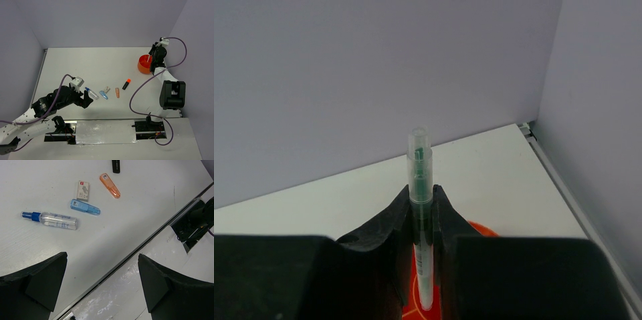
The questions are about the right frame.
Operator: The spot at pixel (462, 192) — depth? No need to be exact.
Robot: 41 cm.
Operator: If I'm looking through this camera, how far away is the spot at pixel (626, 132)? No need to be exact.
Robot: 28 cm.
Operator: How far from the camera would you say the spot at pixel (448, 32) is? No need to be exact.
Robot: 32 cm.
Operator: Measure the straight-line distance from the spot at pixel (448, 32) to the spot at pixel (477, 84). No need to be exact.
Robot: 10 cm.
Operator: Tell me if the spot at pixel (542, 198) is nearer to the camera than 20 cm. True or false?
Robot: False.
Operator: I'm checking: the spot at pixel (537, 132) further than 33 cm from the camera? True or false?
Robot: True.
